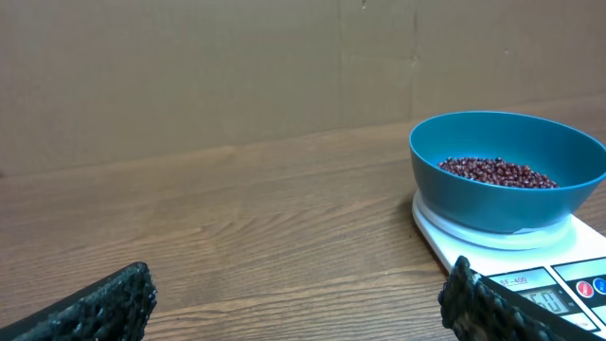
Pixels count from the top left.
<question>Estimate how far the round deep blue bowl located at (533, 141) sits to the left or right of the gripper tips. [inches]</question>
<answer>right 10.2</answer>
<question>Would a 6 inches advance of the TCP along its approach vector fall short of the round deep blue bowl located at (533, 141)?</question>
<answer>yes</answer>
